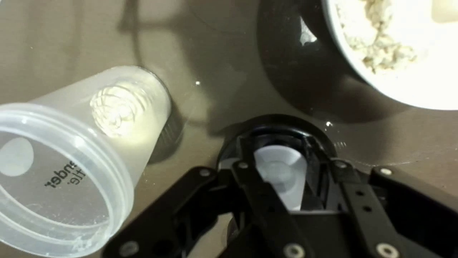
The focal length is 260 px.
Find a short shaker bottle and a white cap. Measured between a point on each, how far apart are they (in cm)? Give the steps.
Short shaker bottle: at (101, 150), depth ≈ 13.2 cm
White cap: at (281, 179), depth ≈ 17.5 cm
Offset in the image plane ≈ 10.1 cm
Depth offset = 17.5 − 13.2 = 4.3 cm
Distance = √(offset in the image plane² + depth offset²) = √(10.1² + 4.3²) = 11.0 cm
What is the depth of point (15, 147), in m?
0.166
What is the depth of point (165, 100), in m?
0.236
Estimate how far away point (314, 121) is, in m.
0.253
